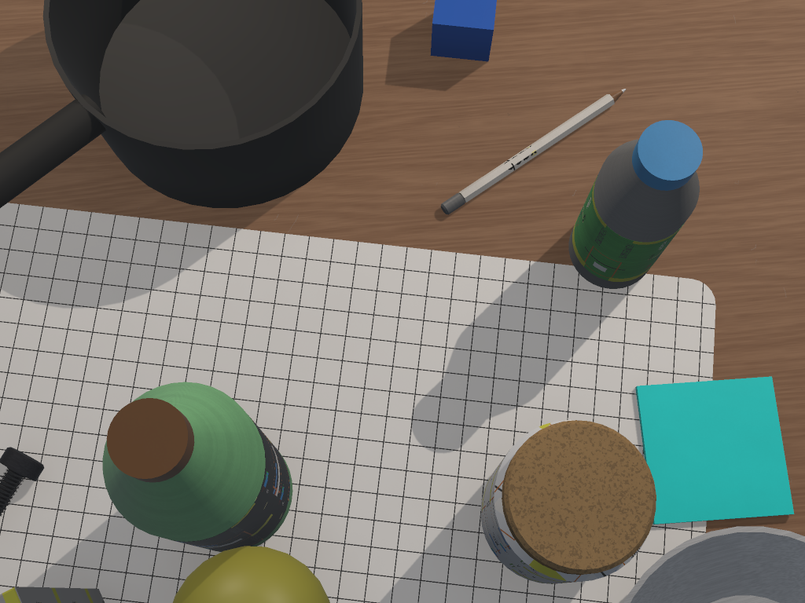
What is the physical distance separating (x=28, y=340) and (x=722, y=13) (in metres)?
0.467

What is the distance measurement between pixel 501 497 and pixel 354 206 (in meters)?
0.222

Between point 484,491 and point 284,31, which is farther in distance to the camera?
point 284,31

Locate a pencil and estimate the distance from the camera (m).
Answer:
[530, 152], 0.656 m

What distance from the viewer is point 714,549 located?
582mm

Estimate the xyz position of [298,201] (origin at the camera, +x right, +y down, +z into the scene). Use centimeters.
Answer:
(-6.2, -6.0, 65.6)

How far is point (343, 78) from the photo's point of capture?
58.5cm

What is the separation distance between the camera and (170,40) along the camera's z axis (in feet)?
2.227

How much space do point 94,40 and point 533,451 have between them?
36.8 centimetres

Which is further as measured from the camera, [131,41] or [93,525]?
[131,41]

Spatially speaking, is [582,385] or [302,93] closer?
[582,385]

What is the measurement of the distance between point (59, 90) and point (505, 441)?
34.6cm

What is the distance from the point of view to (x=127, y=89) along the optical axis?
67.0 centimetres

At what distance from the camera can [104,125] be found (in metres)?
0.571

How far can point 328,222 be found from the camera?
0.652 meters

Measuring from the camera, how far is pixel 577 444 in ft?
1.640

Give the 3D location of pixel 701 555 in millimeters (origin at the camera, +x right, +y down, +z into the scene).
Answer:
(159, 135, 581)

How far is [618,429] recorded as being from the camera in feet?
2.028
